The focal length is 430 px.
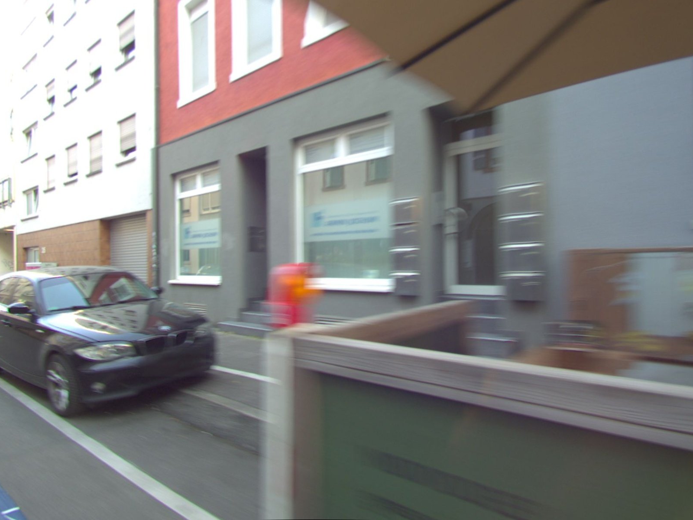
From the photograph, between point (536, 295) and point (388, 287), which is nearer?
point (536, 295)

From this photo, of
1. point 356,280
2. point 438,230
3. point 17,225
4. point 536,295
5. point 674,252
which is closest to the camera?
point 674,252

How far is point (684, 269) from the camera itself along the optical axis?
398cm

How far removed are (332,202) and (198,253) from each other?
4269 mm

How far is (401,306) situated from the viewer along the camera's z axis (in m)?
6.01

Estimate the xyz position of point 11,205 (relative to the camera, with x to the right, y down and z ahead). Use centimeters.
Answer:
(-1463, -231, 1796)

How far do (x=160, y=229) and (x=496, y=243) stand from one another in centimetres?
769

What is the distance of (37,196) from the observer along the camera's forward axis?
17.4m

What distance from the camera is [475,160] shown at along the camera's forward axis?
614 cm

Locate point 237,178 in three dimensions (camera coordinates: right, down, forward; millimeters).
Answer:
(-2124, -1541, 8262)

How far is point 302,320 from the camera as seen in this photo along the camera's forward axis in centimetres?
716

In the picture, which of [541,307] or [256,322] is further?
[256,322]

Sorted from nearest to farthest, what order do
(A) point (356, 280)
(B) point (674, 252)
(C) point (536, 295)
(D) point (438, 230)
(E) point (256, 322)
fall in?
(B) point (674, 252) → (C) point (536, 295) → (D) point (438, 230) → (A) point (356, 280) → (E) point (256, 322)

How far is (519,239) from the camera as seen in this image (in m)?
5.00

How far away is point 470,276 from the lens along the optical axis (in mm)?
6195

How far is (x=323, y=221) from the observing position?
7.40 metres

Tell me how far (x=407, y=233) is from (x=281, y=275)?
2612mm

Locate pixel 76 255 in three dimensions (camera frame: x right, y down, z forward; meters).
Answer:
(-8.91, -0.16, 13.69)

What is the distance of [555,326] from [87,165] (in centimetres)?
1380

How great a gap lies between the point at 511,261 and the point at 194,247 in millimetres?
7084

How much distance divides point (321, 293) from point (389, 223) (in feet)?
5.10

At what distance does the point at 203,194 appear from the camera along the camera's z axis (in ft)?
30.2
